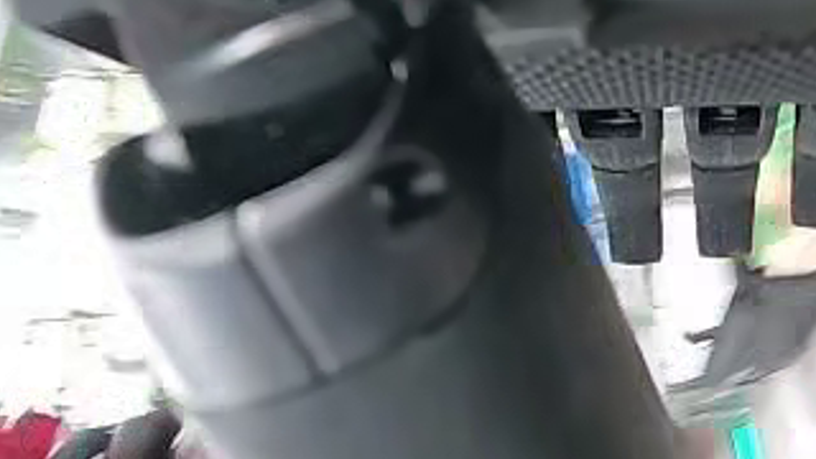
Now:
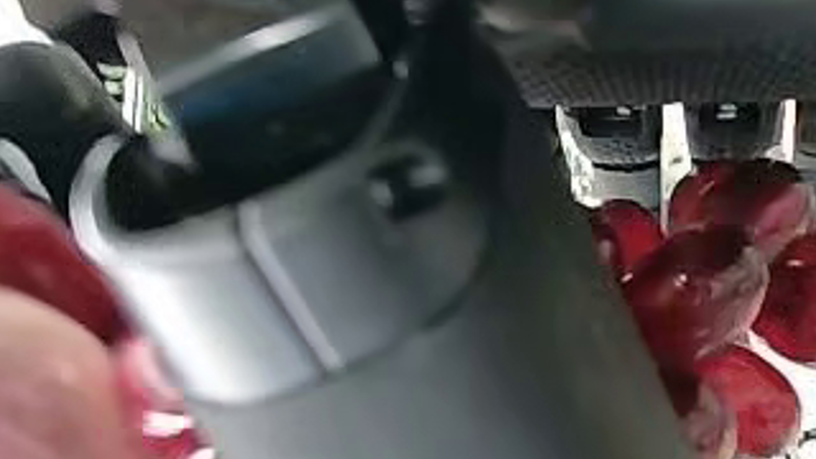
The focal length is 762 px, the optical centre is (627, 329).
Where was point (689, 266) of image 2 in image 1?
moved
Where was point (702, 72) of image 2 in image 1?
on the gripper
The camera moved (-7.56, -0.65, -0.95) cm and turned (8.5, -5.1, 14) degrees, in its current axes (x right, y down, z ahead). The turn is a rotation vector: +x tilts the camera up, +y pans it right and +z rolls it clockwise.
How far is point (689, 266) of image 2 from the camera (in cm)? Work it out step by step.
In image 1: it moved, so can't triangulate
Estimated depth ≈ 10.3 cm
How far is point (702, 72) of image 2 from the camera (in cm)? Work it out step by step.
In image 1: it moves with the camera, so can't triangulate
Estimated depth ≈ 7.7 cm
